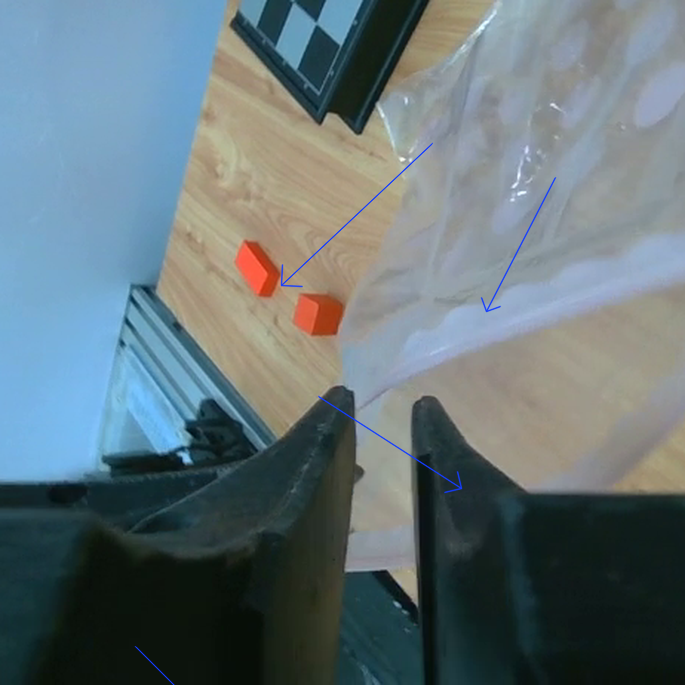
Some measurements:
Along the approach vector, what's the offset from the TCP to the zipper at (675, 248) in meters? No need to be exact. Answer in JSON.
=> {"estimate_m": 0.12}
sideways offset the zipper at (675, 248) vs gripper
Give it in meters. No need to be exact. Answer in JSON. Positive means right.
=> {"right_m": 0.12}
